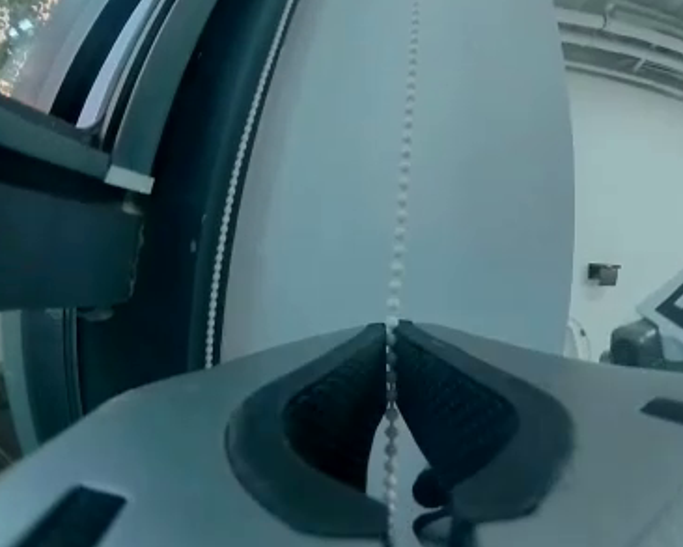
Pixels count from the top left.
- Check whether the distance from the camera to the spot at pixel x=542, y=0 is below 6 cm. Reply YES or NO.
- NO
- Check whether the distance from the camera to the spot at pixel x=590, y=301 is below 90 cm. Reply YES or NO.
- NO
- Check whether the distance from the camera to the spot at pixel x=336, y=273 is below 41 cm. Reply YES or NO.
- YES
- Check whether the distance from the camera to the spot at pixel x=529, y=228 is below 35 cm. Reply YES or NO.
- YES
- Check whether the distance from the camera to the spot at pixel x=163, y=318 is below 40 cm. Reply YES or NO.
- YES
